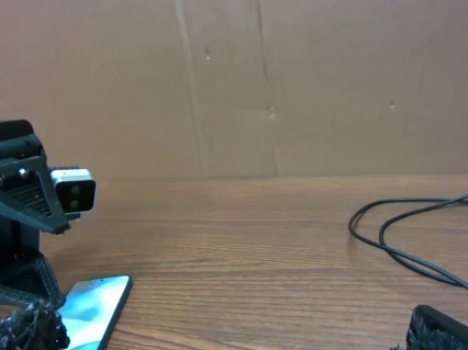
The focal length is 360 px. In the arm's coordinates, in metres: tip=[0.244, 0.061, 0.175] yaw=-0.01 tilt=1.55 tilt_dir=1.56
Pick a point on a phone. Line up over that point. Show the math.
Phone: pixel (97, 297)
Going straight down, the gripper lands: below the picture
Offset right in the picture ≈ -0.188 m
Offset up in the picture ≈ 0.241 m
Picture right, in the arm's axes = (cos(yaw), sin(yaw)) = (cos(-0.01), sin(-0.01)) = (1.000, -0.010)
Picture up, in the arm's axes = (-sin(yaw), cos(yaw)) = (0.010, 1.000)
Move = offset right × picture right + offset up × picture up = -0.188 × (1.000, -0.010) + 0.241 × (0.010, 1.000) = (-0.186, 0.243) m
Goal = tip + move = (0.244, 0.061) + (-0.186, 0.243) = (0.058, 0.304) m
Distance to move = √((-0.186)² + 0.243²) = 0.306 m
Lined up before the move (within 0.02 m)? 0.306 ≥ 0.02, so no
